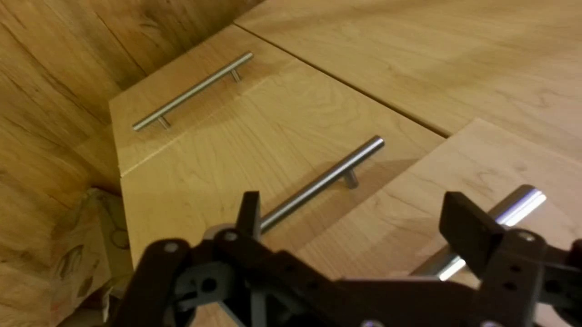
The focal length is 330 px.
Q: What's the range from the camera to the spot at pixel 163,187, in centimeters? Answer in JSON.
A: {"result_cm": 45.0}
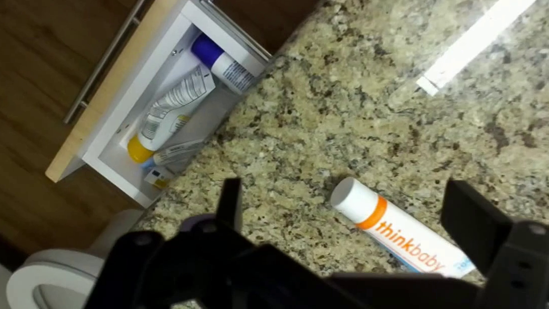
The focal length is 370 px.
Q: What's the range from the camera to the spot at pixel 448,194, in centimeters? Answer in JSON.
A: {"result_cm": 15.6}
